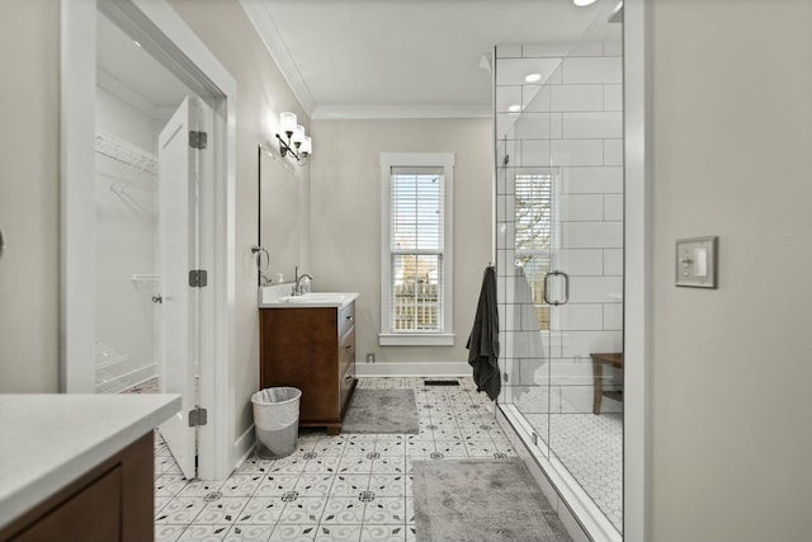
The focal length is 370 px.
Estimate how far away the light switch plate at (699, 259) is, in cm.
87.5
